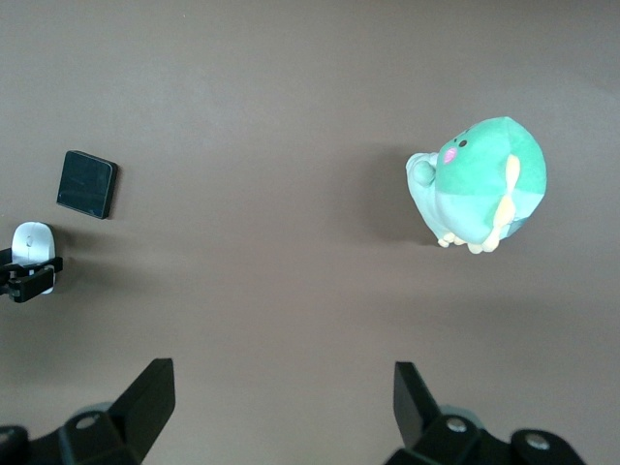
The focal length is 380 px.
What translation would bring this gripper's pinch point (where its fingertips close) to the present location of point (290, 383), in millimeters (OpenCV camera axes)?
(-24, 176, 427)

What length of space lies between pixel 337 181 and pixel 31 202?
466 millimetres

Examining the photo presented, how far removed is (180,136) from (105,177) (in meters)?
0.126

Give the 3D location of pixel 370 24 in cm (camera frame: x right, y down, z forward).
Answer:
(7.7, -27.7, 49.2)

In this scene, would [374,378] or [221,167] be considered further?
[374,378]

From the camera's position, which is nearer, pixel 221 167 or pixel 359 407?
pixel 221 167

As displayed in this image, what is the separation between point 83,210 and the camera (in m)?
0.549

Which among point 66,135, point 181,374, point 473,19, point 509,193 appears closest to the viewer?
point 509,193

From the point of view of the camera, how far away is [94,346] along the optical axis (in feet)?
1.975

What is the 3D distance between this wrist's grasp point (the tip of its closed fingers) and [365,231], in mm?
393

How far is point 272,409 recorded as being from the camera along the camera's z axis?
1.971ft

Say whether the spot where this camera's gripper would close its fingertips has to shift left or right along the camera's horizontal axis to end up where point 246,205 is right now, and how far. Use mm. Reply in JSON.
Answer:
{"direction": "left", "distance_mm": 85}

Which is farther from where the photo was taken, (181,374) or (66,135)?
(181,374)

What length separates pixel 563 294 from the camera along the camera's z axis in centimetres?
53.9

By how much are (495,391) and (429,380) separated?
10.2 centimetres

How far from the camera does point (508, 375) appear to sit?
22.24 inches

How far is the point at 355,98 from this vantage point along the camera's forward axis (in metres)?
0.511

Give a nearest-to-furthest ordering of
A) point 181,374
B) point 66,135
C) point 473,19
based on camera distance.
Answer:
point 473,19, point 66,135, point 181,374

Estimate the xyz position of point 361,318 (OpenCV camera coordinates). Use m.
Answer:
(0.074, 0.127, 0.564)

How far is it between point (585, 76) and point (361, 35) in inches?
11.75

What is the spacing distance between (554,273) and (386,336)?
259mm

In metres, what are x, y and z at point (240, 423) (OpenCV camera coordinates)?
(-0.117, 0.311, 0.609)

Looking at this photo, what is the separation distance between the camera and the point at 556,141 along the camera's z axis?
0.504 metres

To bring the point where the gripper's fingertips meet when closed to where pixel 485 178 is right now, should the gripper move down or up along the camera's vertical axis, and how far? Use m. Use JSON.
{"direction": "up", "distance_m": 0.111}

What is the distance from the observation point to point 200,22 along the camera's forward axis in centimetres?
50.5

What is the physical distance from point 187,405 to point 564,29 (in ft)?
2.528

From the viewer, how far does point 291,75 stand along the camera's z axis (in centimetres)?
51.0
